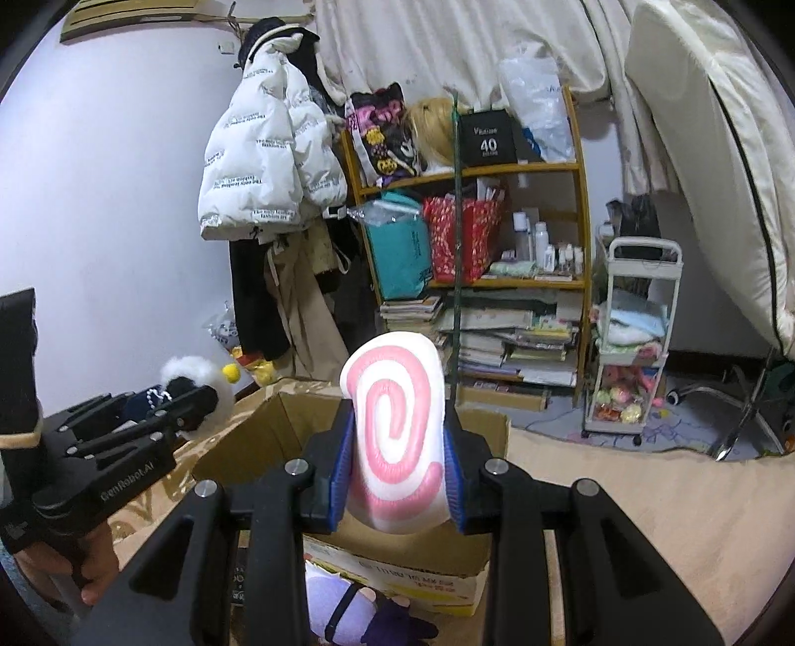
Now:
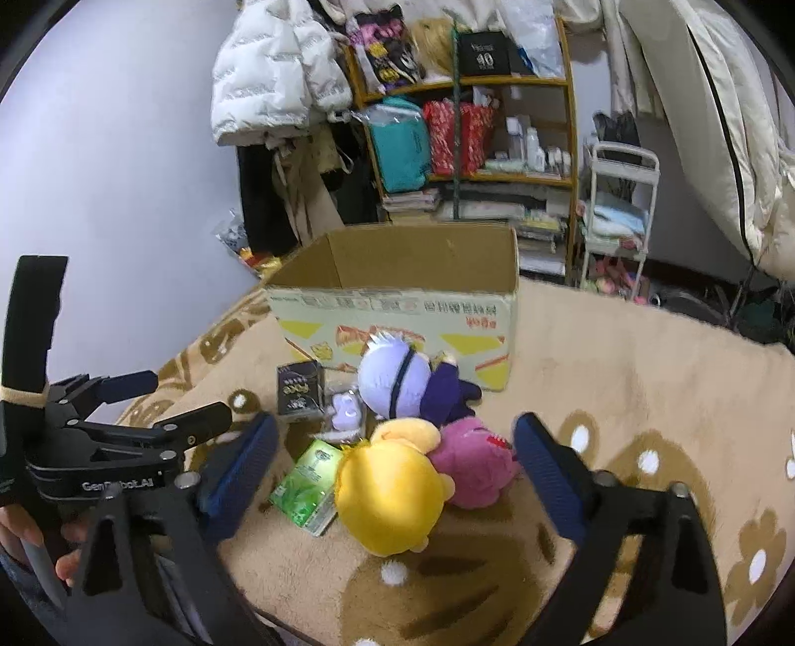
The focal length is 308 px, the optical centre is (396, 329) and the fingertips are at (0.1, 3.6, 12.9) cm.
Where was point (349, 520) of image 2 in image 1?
out of view
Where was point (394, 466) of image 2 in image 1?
out of view
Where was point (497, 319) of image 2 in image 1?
[455, 588]
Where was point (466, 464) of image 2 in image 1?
out of view
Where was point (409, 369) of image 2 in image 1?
[349, 607]
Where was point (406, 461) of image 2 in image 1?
out of view
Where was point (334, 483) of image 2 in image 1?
out of view
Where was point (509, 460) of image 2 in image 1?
out of view
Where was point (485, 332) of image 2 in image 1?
[440, 592]
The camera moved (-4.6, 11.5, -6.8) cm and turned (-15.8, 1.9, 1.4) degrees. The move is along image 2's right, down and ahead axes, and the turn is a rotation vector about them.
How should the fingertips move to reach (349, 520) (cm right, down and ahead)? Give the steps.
Same point in image 1: out of view, so can't triangulate
Depth by eye ≈ 17.8 cm
Right of the camera ≈ -3.2 cm
Down from the camera ≈ 12.9 cm
Offset = (right, down, depth) - fingertips = (-3.2, 12.9, 17.8) - (0.1, 3.6, 12.9) = (-3.3, 9.3, 4.9) cm
Between the fingers? no
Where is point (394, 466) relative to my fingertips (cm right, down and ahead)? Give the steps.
Same point in image 1: out of view, so can't triangulate
Depth by eye ≈ 17.2 cm
Right of the camera ≈ -0.1 cm
Down from the camera ≈ 8.2 cm
Offset = (right, down, depth) - fingertips = (-0.1, 8.2, 17.2) - (0.1, 3.6, 12.9) = (-0.2, 4.6, 4.3) cm
Between the fingers? no
